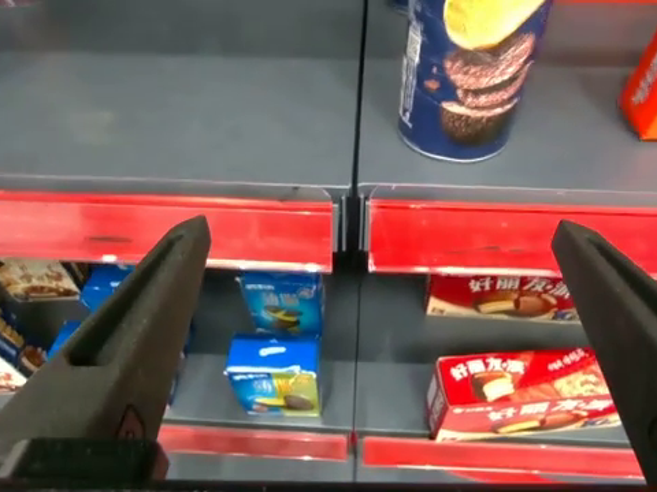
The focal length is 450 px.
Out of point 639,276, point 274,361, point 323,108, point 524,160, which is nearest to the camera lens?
point 639,276

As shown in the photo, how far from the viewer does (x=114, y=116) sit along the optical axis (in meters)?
0.295

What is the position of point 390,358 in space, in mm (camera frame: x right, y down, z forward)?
(83, 151, 592)

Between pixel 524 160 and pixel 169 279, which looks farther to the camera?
pixel 524 160

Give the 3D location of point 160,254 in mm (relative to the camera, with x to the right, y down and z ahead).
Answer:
(-38, 2, 104)

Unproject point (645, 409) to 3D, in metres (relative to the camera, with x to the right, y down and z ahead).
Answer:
(0.061, 0.032, 0.082)

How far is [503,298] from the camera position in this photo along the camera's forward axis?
1.940 ft

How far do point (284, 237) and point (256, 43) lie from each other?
184 millimetres

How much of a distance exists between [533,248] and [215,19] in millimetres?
314

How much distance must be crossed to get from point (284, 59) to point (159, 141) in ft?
0.383

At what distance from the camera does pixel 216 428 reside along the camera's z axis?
0.550 meters

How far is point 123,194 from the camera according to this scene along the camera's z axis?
0.255 metres

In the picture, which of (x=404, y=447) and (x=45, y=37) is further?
(x=404, y=447)

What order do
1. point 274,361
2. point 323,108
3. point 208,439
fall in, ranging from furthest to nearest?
point 208,439 → point 274,361 → point 323,108

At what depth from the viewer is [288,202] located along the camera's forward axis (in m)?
0.246

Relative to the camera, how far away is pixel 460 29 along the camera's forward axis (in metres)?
0.195

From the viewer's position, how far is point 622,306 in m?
0.090

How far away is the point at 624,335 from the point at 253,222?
0.195m

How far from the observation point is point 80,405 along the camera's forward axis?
72 millimetres

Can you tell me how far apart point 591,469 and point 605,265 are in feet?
1.836

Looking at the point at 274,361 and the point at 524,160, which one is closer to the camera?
the point at 524,160

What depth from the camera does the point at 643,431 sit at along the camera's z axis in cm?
8.2

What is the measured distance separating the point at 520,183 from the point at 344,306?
43.4cm
